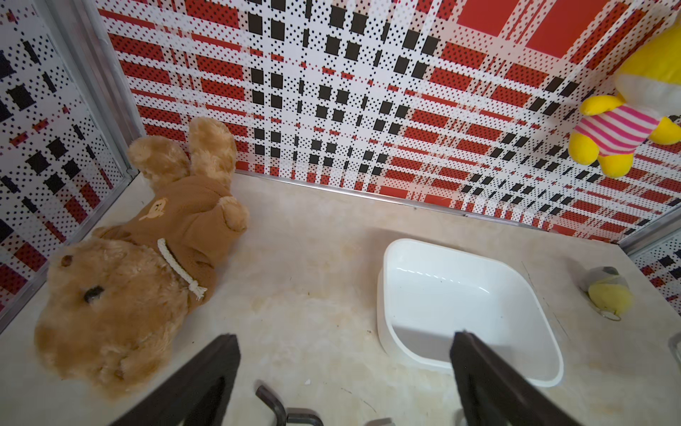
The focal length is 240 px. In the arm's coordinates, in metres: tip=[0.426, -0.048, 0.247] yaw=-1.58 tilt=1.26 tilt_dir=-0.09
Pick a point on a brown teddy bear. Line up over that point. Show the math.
Brown teddy bear: at (128, 280)
Spot straight below the gripper: (291, 421)
Offset right in the image ≈ -0.171 m
Offset up in the image ≈ 0.082 m
Image right, in the arm's axes = (cos(yaw), sin(yaw)) = (cos(-1.58), sin(-1.58)) = (-0.009, -1.000)
Image up, in the arm's axes = (-sin(yaw), cos(yaw)) = (1.000, -0.009)
Move = offset right * image right + offset up * image up = -0.171 * (-0.009, -1.000) + 0.082 * (1.000, -0.009) = (0.084, 0.170) m
Goal = tip + move = (0.426, -0.048) + (0.084, 0.170) = (0.510, 0.122) m
Length of the move = sqrt(0.084^2 + 0.170^2) = 0.190 m
Lined up before moving (within 0.02 m)? 0.190 >= 0.02, so no
